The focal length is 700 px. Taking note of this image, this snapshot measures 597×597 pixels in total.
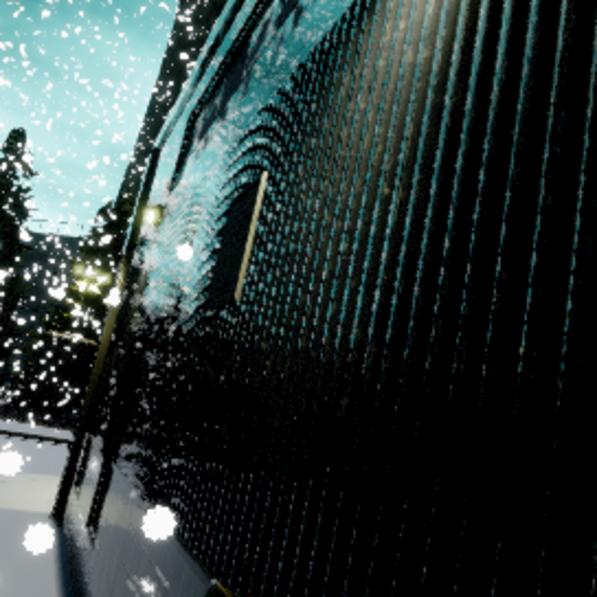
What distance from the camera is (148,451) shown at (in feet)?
22.9

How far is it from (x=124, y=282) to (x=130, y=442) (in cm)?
683

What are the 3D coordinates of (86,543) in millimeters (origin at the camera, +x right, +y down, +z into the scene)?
(-2783, 3178, 9541)

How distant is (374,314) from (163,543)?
10.9 feet

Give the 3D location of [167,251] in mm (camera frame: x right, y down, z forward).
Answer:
(-1779, -671, 9559)

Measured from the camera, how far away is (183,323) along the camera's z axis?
22.9 ft

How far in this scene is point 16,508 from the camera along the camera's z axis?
14.2 meters

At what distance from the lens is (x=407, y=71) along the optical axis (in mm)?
3155

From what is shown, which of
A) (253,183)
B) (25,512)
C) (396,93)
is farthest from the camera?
(25,512)

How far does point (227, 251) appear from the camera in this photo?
19.0ft

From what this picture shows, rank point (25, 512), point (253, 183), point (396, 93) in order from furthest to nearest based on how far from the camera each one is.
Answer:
point (25, 512), point (253, 183), point (396, 93)

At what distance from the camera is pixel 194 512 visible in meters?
4.75

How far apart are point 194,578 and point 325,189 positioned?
2.45 metres

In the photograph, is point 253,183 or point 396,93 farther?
point 253,183

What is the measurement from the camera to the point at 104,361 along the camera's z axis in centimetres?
1426

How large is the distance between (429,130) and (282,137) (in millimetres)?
2452

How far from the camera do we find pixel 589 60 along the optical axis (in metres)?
1.92

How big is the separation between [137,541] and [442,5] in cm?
519

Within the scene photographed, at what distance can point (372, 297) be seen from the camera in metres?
2.92

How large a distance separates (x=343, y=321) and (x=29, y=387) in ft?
139

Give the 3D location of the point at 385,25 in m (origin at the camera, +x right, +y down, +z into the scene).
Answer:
(0.46, -1.44, 3.59)

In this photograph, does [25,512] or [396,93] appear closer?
[396,93]
